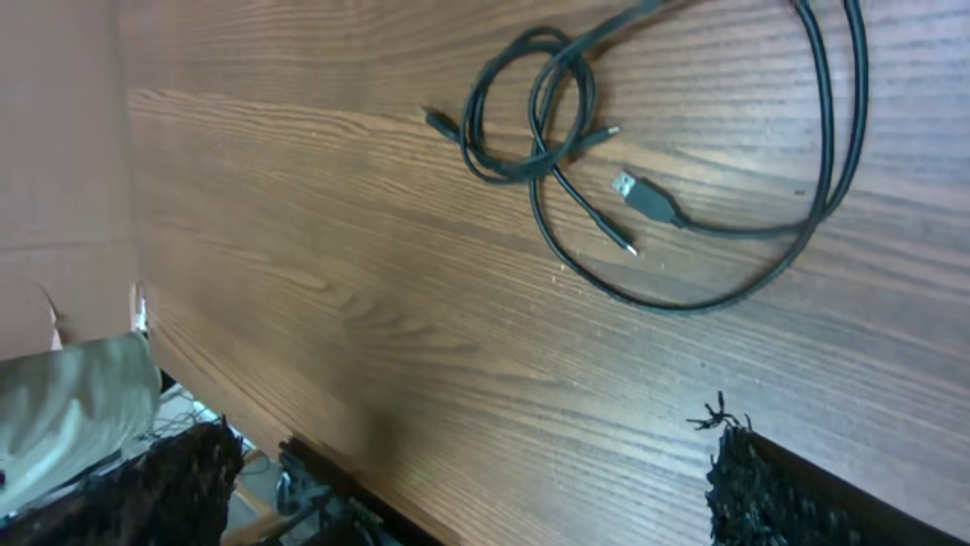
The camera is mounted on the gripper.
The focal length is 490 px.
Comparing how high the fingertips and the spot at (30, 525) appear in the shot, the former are higher.
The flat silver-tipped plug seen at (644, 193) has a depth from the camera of 27.5 centimetres.
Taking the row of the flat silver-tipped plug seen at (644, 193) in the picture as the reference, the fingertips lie below it.
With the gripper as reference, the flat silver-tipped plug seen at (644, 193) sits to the right.
